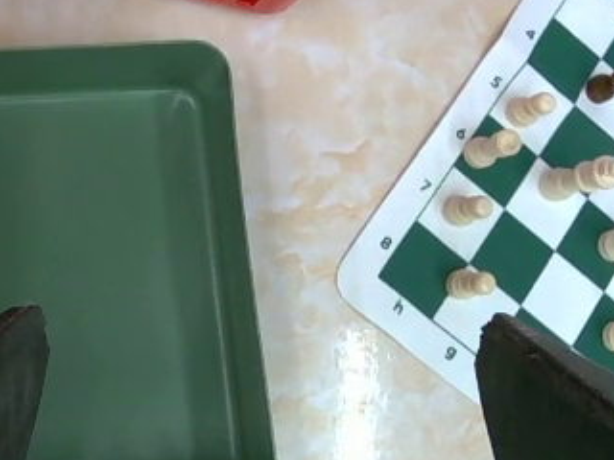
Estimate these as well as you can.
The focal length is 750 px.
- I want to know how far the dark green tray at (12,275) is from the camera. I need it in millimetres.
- ~329 millimetres
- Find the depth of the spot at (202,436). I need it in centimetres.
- ~34.6 centimetres
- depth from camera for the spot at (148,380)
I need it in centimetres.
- ~34.2 centimetres
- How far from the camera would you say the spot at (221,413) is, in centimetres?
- ~35.0 centimetres
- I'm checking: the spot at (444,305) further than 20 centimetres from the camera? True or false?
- true
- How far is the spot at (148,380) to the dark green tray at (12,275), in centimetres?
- ~7.8 centimetres
